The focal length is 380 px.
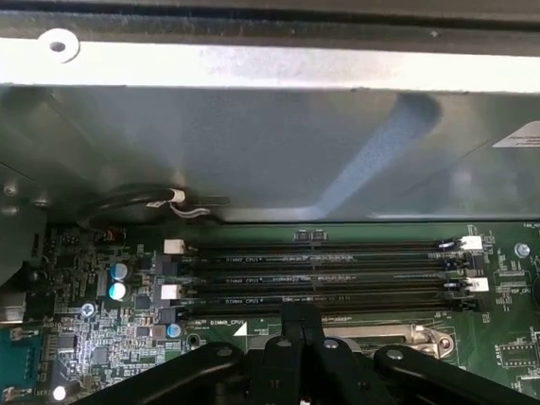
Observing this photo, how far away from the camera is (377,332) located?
0.185m

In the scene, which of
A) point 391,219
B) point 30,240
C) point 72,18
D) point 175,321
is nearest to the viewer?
point 72,18

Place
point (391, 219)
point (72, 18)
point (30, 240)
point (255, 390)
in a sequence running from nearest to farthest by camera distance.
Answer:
point (72, 18) → point (255, 390) → point (30, 240) → point (391, 219)

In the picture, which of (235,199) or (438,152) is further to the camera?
(235,199)

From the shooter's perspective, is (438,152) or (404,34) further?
(438,152)

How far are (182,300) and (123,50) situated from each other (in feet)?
0.493

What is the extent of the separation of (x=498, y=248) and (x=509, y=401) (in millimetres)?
144

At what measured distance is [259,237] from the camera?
0.193 m

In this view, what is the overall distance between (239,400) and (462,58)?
97mm

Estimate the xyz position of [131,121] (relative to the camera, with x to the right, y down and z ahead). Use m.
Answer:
(-0.033, -0.019, 0.088)

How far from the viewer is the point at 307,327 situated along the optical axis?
13.1cm

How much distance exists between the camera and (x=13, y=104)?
75mm

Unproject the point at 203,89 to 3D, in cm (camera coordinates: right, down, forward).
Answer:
(-0.9, -1.5, 4.8)

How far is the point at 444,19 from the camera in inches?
2.02

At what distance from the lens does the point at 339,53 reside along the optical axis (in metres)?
0.050

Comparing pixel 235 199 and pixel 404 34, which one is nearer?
pixel 404 34

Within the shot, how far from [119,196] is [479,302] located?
0.168 m

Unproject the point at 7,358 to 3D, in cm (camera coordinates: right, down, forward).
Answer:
(-11.5, 6.8, 16.2)

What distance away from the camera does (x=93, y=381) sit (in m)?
0.171

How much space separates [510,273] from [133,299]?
198 mm

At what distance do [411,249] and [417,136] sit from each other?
11.5 cm

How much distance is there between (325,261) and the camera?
0.192 meters

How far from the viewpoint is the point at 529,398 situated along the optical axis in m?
0.081
